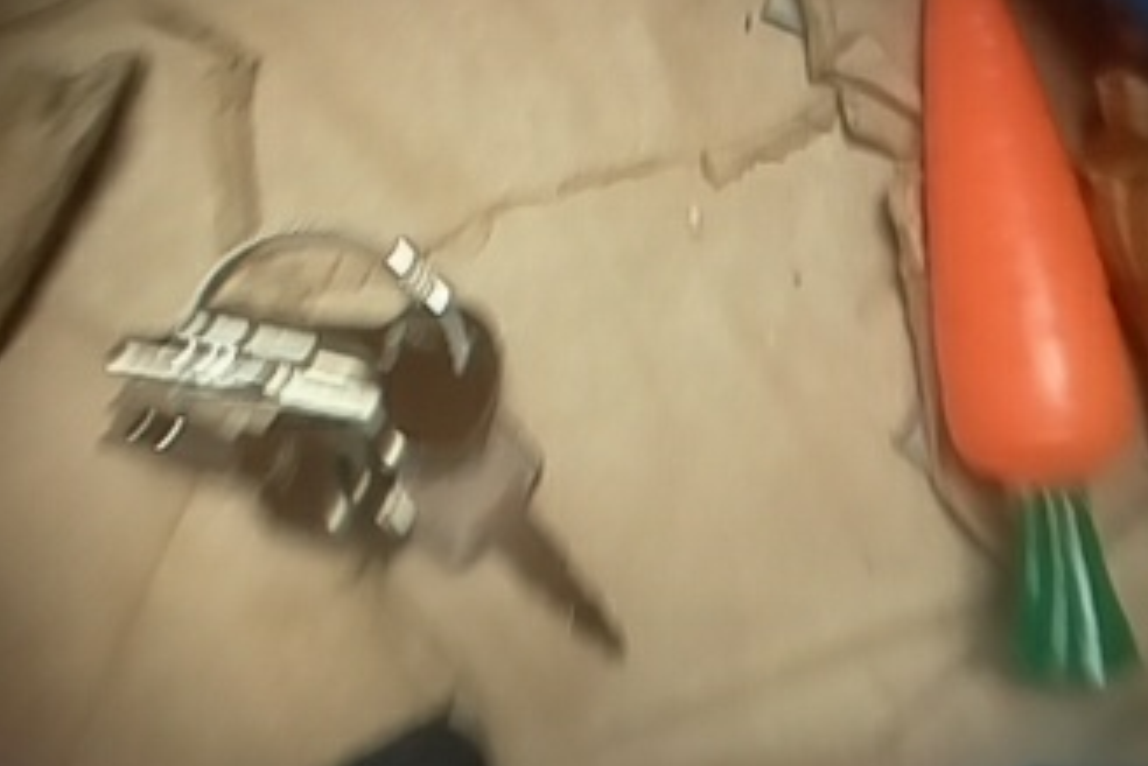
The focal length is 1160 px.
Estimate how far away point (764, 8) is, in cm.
20.2
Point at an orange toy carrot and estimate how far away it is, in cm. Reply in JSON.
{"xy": [1034, 369], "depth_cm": 18.3}
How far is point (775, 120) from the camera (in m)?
0.203
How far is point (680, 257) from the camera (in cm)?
20.4
